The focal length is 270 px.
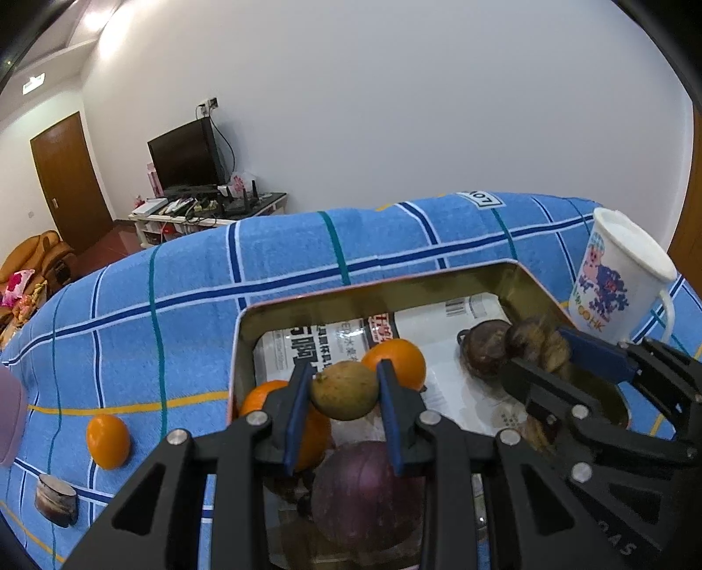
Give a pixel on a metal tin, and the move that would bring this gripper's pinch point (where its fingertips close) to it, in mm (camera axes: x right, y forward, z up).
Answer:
[306, 298], offset (-22, 30, 36)

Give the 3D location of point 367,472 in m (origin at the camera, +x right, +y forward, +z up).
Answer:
(0.008, 0.083, -0.063)

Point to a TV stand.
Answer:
(217, 222)

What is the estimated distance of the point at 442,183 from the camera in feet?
3.313

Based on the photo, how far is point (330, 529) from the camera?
7.3 cm

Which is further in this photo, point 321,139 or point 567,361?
point 321,139

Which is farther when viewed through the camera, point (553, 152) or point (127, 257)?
point (553, 152)

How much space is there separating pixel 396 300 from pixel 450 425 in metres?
0.114

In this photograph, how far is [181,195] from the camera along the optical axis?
1539mm

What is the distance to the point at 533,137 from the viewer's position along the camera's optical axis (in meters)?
0.691

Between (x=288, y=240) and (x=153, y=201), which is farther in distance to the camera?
(x=153, y=201)

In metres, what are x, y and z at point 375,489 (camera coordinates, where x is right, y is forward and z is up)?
(0.011, 0.078, -0.067)

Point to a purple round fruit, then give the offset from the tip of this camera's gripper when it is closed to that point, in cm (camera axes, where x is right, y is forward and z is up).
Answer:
[368, 495], offset (0.9, -5.5, -3.4)

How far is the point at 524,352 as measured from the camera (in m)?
0.115

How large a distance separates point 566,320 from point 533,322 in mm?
43

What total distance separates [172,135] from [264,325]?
72.36 inches

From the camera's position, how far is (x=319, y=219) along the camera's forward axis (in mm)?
209

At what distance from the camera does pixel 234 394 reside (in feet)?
0.378

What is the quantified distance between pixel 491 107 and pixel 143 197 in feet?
9.838

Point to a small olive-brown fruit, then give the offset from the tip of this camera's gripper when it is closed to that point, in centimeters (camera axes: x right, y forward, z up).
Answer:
[346,390], offset (0.1, -3.0, 0.0)

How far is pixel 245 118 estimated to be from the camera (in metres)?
1.151
